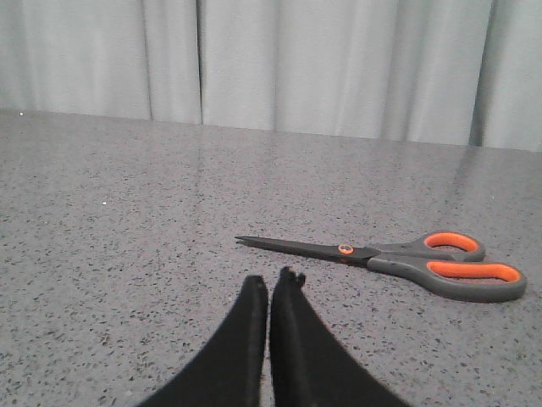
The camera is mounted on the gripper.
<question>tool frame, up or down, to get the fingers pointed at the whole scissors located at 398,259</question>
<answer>down</answer>
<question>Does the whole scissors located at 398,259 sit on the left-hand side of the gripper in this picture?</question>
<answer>No</answer>
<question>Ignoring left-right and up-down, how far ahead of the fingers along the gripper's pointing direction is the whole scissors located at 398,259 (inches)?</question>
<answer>6.3</answer>
